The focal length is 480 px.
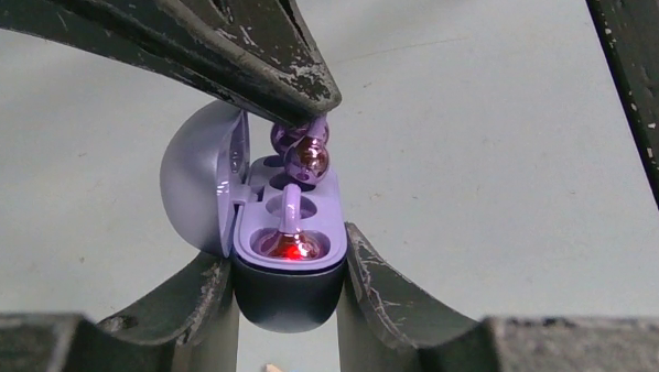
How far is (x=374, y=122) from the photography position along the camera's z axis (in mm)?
396

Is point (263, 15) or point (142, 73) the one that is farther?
point (142, 73)

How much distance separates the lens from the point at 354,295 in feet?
0.295

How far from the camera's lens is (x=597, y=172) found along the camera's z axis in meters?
0.349

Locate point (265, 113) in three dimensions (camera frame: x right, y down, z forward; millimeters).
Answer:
(-17, -19, 122)

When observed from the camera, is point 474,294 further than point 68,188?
No

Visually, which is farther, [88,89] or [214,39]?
[88,89]

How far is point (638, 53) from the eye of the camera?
0.368 m

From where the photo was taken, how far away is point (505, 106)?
1.241 ft

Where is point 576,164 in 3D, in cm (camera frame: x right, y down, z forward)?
(17.8, -1.6, 35.4)

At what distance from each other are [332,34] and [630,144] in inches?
9.94

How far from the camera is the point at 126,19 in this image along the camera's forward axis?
9.7cm

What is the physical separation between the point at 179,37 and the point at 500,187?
12.02 inches

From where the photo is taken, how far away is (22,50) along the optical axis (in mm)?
511

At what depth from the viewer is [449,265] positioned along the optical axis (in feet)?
1.144

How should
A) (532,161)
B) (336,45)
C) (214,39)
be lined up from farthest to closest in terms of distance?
(336,45), (532,161), (214,39)

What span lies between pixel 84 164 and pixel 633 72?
47.4 centimetres

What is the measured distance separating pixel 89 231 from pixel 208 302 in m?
0.388

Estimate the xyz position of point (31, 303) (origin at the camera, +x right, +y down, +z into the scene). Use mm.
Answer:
(-267, 105, 407)

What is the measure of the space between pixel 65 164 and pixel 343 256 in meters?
0.431

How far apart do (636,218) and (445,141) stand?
13.8 cm

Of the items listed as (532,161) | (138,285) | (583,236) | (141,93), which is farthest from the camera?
(141,93)

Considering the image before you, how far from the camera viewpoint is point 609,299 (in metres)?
0.323
